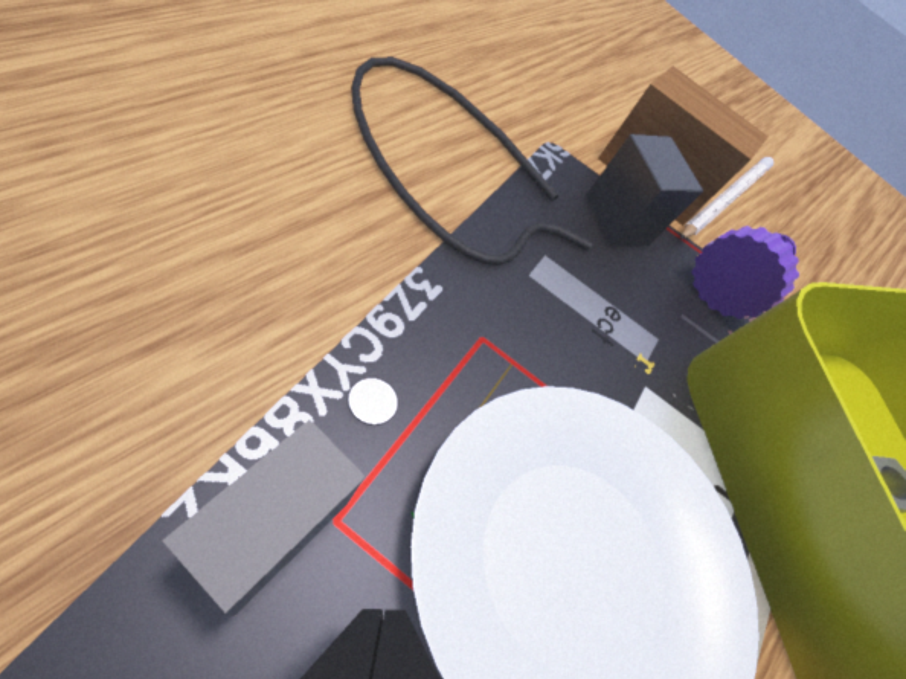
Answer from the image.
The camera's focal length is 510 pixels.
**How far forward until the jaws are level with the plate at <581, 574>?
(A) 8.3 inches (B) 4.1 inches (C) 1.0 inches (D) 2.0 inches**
(D) 2.0 inches

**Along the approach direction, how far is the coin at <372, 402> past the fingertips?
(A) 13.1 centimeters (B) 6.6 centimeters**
(B) 6.6 centimeters

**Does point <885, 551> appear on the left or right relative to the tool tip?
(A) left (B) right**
(B) right

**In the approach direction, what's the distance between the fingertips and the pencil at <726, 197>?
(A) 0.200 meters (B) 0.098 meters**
(A) 0.200 meters

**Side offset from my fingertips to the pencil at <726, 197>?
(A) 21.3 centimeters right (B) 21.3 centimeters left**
(A) 21.3 centimeters right

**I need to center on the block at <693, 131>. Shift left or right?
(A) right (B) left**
(A) right

